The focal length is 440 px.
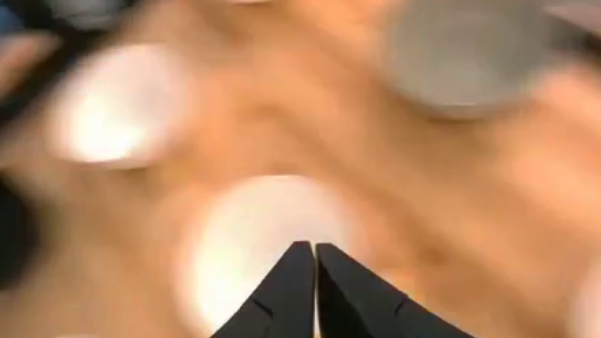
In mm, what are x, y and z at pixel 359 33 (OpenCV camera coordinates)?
(67, -157, 521)

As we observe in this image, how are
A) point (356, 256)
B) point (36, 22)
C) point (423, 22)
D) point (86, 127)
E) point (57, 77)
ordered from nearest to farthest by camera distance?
1. point (356, 256)
2. point (423, 22)
3. point (86, 127)
4. point (36, 22)
5. point (57, 77)

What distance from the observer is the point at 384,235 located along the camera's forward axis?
419 mm

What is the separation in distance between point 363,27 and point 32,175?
0.472 metres

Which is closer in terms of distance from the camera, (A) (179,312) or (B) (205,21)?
(A) (179,312)

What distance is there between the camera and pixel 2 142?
2.044ft

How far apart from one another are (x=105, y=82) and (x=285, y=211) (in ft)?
0.975

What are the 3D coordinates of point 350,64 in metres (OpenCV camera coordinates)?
(0.056, -0.117, 0.506)

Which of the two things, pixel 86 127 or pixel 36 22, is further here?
pixel 36 22

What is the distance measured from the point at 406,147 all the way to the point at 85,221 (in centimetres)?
38.5

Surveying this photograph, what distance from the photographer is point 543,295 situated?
364mm

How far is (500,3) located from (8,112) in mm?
649

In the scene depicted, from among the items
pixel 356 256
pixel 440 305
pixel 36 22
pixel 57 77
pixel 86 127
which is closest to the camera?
pixel 440 305

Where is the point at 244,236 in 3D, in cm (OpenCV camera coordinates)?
(-5.7, 6.8, 44.2)

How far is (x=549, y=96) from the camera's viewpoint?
429mm

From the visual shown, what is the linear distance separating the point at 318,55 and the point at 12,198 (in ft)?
1.396

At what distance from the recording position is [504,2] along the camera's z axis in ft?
1.471

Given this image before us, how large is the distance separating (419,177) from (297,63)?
0.202 metres

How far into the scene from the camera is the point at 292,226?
17.30 inches

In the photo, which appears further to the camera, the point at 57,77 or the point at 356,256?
the point at 57,77

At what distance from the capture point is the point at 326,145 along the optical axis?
0.475 meters

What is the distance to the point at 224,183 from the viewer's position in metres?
0.490

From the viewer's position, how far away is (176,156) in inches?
20.65
